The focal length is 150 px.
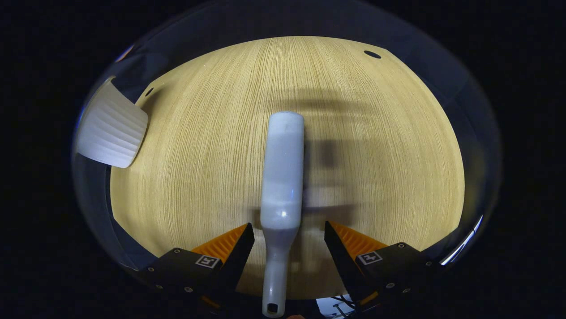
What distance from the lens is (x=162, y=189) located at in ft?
0.576

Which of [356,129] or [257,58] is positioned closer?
[356,129]

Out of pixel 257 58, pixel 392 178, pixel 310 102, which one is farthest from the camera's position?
pixel 257 58

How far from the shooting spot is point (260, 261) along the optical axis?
13.4 centimetres

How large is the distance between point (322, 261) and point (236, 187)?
0.151 metres

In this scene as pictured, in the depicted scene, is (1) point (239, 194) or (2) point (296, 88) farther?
(2) point (296, 88)

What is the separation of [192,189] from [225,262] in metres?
0.139

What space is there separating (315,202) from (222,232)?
12.5 centimetres

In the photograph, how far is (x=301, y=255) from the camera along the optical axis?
0.433 feet

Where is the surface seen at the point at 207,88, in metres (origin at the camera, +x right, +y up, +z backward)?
(-0.154, 0.166, -0.228)

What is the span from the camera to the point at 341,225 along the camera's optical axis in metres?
0.118

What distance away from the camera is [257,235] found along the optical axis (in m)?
0.146

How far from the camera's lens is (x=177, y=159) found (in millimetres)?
189

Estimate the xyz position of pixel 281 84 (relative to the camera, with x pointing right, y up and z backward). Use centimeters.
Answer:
(-0.3, 14.0, -20.6)

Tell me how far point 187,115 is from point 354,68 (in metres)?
0.342

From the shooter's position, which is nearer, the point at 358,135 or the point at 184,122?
the point at 358,135

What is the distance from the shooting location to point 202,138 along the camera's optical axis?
19.2cm

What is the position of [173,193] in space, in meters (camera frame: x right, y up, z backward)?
(-0.175, -0.060, -0.172)

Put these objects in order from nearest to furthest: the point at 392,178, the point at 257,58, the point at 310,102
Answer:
1. the point at 392,178
2. the point at 310,102
3. the point at 257,58

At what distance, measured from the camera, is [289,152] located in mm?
126

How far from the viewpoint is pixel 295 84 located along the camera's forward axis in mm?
203

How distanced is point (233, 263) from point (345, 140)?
189mm
